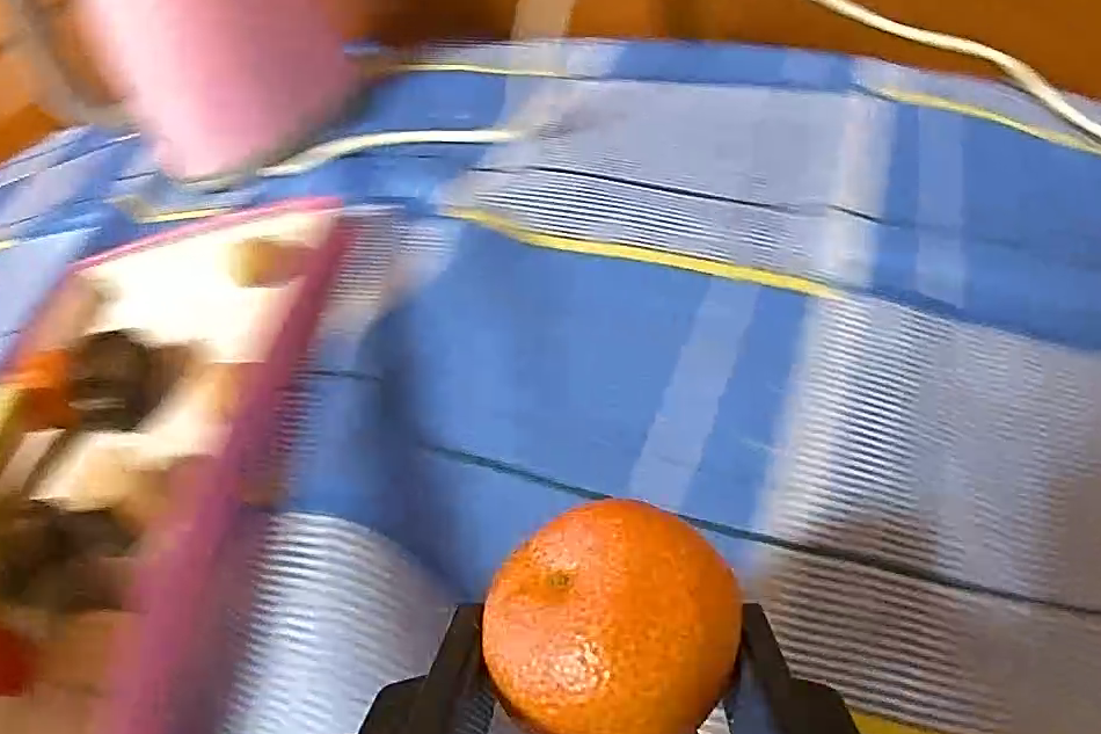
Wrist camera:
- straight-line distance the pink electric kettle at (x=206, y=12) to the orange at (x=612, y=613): 402mm.
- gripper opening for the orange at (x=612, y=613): 39mm.
